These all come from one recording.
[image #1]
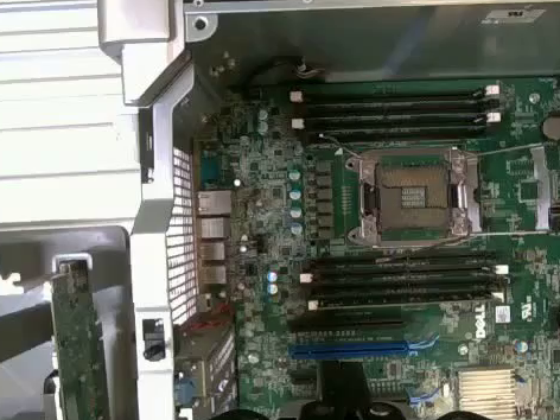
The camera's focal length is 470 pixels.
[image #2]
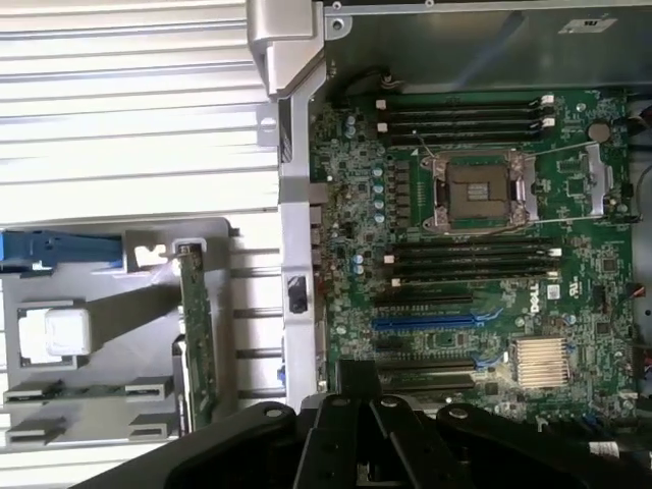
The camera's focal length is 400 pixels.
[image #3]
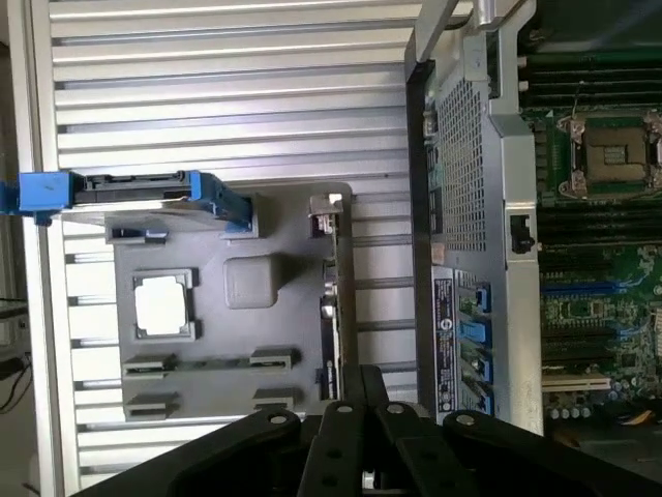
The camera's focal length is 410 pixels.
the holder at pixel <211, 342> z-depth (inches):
14
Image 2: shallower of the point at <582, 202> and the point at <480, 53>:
point at <480, 53>
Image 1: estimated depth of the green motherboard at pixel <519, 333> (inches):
14
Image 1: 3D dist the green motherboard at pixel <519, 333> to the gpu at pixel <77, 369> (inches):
13
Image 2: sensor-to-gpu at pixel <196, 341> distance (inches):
13
